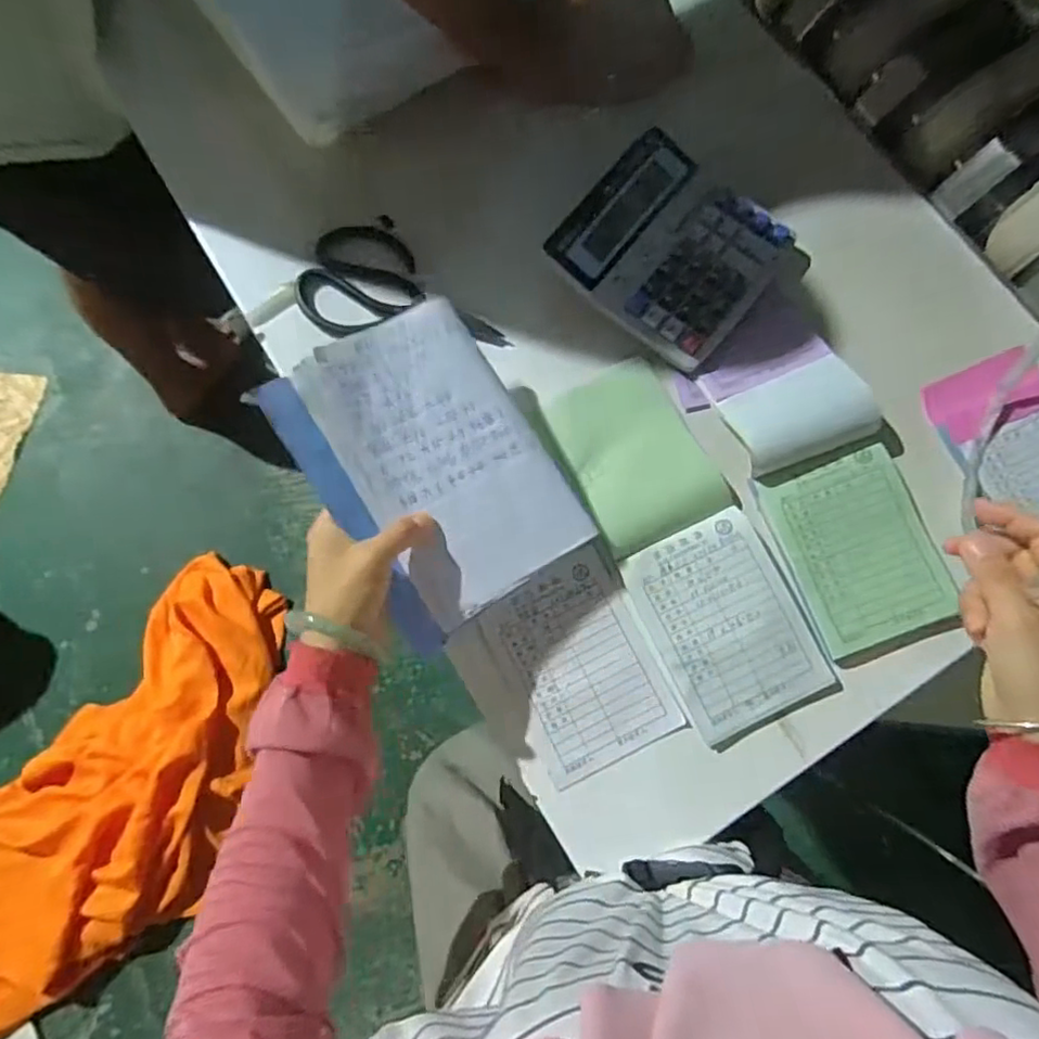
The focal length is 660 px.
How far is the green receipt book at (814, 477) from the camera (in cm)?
50.6
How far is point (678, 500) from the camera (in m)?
0.492
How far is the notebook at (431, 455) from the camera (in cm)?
45.4
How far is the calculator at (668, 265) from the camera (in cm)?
54.4
